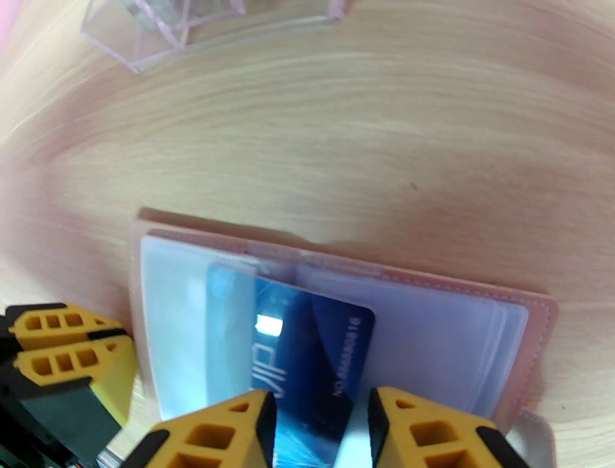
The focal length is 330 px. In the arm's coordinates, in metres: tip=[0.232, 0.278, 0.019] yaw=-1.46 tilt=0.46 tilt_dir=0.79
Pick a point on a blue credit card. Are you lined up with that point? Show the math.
Blue credit card: at (310, 345)
Where the gripper would land: (329, 397)
Offset right in the picture ≈ -0.005 m
Offset up in the picture ≈ 0.019 m
Picture right, in the arm's axes = (cos(yaw), sin(yaw)) = (cos(-1.46), sin(-1.46)) = (0.111, -0.994)
Picture up, in the arm's axes = (-sin(yaw), cos(yaw)) = (0.994, 0.111)
Move = offset right · picture right + offset up · picture up = -0.005 · (0.111, -0.994) + 0.019 · (0.994, 0.111) = (0.018, 0.007) m
Goal = tip + move = (0.232, 0.278) + (0.018, 0.007) = (0.250, 0.285) m
Length of the move = √(0.018² + 0.007²) = 0.019 m
Lined up (within 0.02 m)? 0.019 < 0.02, so yes
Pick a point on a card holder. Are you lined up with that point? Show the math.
Card holder: at (506, 324)
Where the gripper would land: (329, 397)
Offset right in the picture ≈ 0.053 m
Offset up in the picture ≈ 0.025 m
Picture right, in the arm's axes = (cos(yaw), sin(yaw)) = (cos(-1.46), sin(-1.46)) = (0.111, -0.994)
Picture up, in the arm's axes = (-sin(yaw), cos(yaw)) = (0.994, 0.111)
Move = offset right · picture right + offset up · picture up = 0.053 · (0.111, -0.994) + 0.025 · (0.994, 0.111) = (0.031, -0.050) m
Goal = tip + move = (0.232, 0.278) + (0.031, -0.050) = (0.263, 0.228) m
Length of the move = √(0.031² + (-0.050)²) = 0.059 m
Lined up (within 0.02 m)? 0.059 ≥ 0.02, so no
